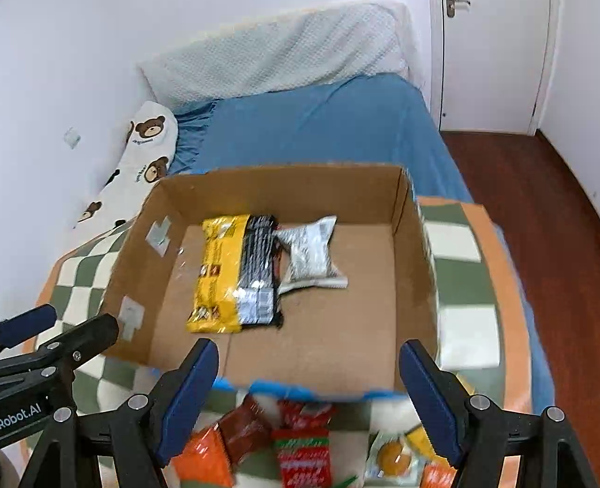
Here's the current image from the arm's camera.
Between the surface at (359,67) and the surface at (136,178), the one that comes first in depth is the surface at (136,178).
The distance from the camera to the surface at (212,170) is 35.1 centimeters.
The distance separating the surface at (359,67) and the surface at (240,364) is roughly 156.3 centimeters.
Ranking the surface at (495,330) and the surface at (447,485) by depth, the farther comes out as the surface at (495,330).
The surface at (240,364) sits 31.3 centimeters from the camera.
